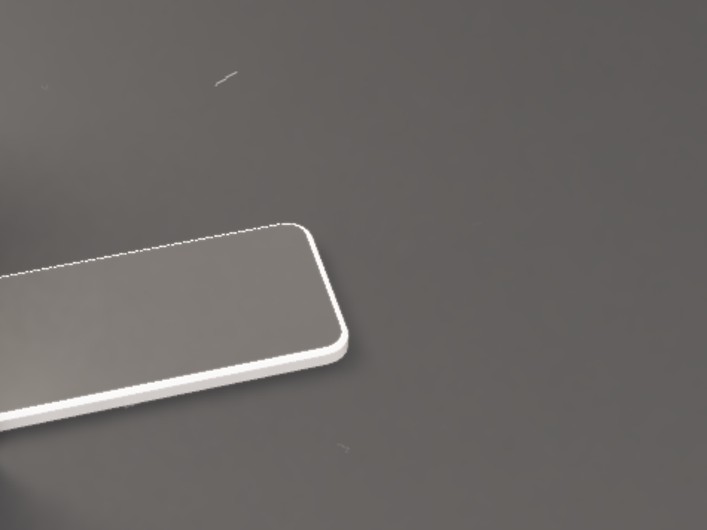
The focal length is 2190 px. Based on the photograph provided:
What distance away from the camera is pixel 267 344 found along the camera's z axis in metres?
0.779

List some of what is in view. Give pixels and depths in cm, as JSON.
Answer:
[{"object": "phone", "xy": [151, 325], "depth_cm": 78.7}]

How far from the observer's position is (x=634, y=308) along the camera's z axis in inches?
31.55

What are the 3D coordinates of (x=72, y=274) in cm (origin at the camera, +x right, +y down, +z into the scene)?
(-10.3, 0.4, 80.7)

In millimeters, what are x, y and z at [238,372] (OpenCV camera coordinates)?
(-40, 38, 772)

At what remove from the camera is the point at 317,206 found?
845 millimetres

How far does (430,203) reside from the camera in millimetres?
845

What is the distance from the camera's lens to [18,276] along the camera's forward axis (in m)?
0.807

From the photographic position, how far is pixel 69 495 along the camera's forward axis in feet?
2.431

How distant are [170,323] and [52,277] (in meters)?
0.051

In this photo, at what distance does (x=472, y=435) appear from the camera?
757mm

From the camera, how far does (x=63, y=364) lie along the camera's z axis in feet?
2.539
